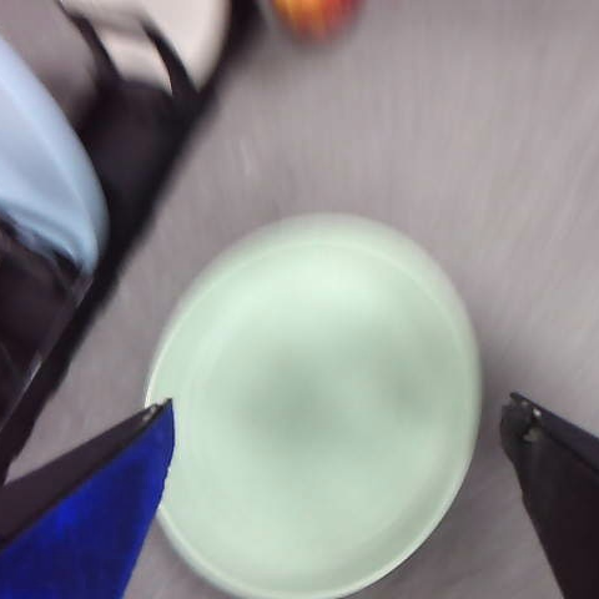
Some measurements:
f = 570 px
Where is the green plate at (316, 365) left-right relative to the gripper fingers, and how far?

Left: 16 mm.

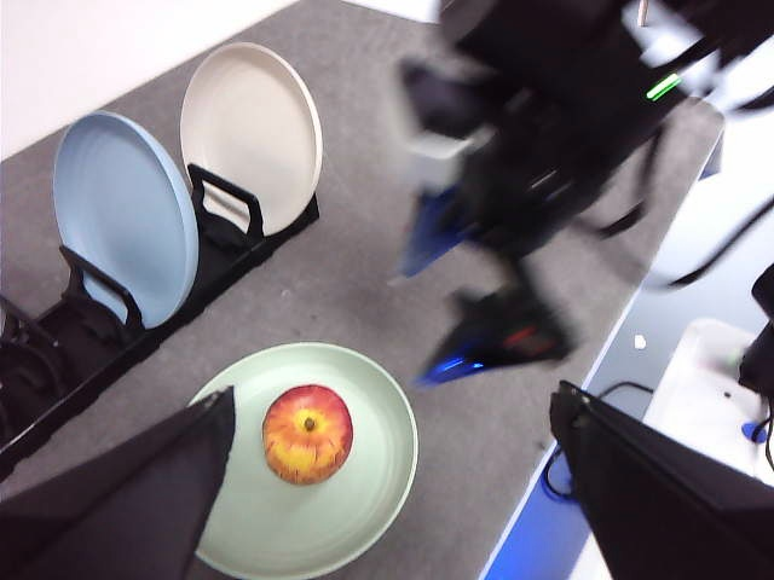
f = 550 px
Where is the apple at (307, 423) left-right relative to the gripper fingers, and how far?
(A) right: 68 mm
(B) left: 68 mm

B

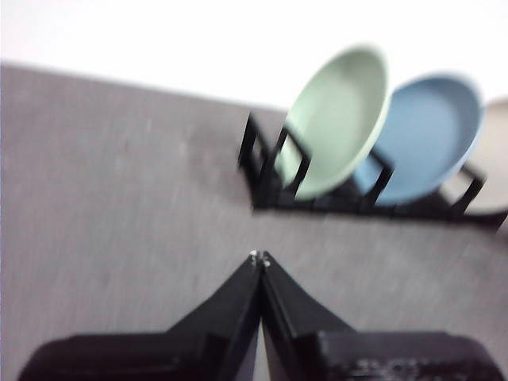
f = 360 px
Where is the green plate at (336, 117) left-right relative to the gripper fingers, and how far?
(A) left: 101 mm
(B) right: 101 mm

B

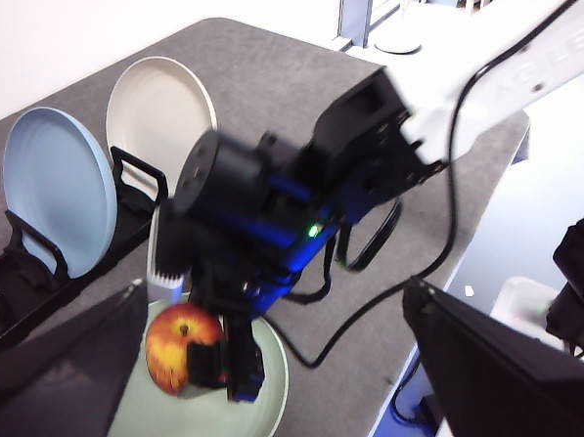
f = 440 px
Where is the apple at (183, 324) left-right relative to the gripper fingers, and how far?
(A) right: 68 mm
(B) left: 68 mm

B

